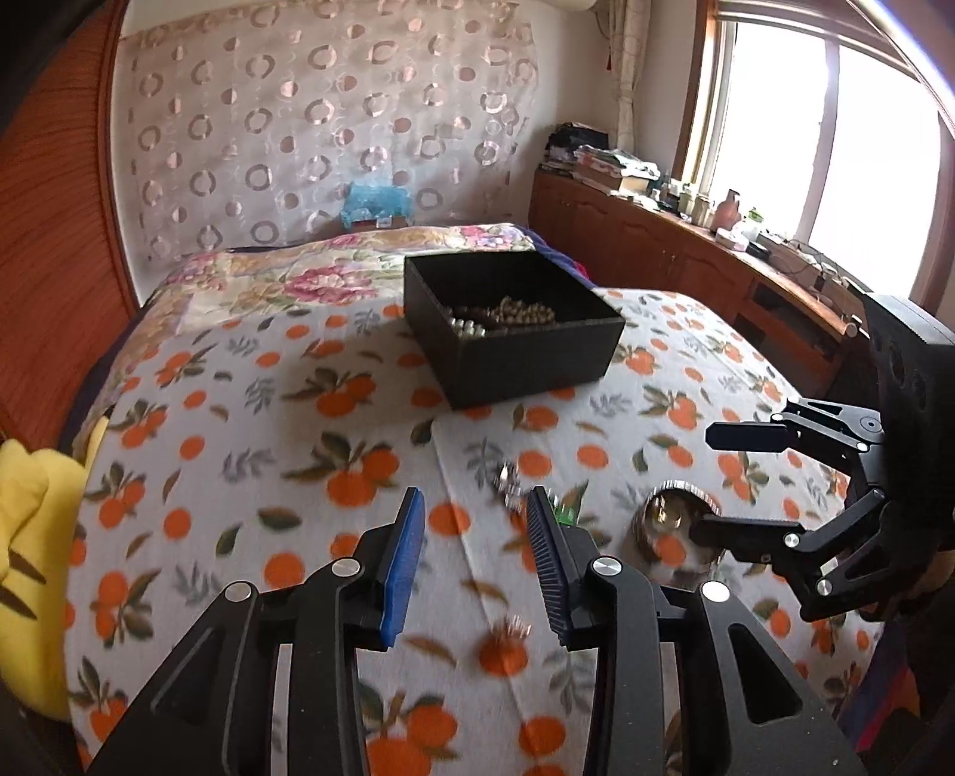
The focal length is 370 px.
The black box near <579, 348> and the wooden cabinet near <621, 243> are 1611 mm apart.
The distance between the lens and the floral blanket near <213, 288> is 884 mm.
